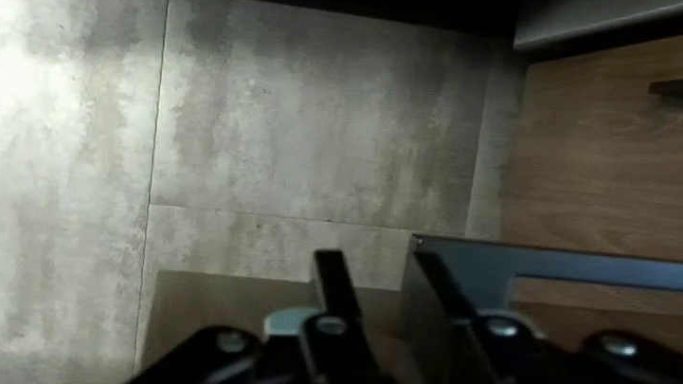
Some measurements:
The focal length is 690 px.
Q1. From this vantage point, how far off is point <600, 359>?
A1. From the lens, point <600, 359> is about 12.4 centimeters away.

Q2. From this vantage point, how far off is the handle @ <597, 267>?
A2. From the lens, the handle @ <597, 267> is about 25.0 centimeters away.

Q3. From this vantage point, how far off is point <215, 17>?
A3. From the lens, point <215, 17> is about 92.3 centimeters away.

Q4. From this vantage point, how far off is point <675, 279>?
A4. From the lens, point <675, 279> is about 25.6 centimeters away.

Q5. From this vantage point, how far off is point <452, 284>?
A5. From the lens, point <452, 284> is about 15.2 centimeters away.

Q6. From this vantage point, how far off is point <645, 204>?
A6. From the lens, point <645, 204> is about 68.6 centimeters away.

